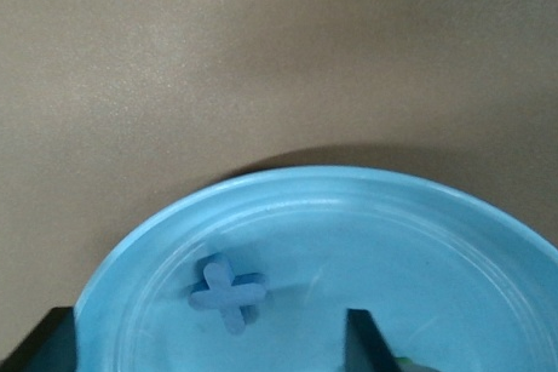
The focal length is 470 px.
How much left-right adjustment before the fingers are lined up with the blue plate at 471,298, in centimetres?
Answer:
Approximately 9.2 centimetres to the right.
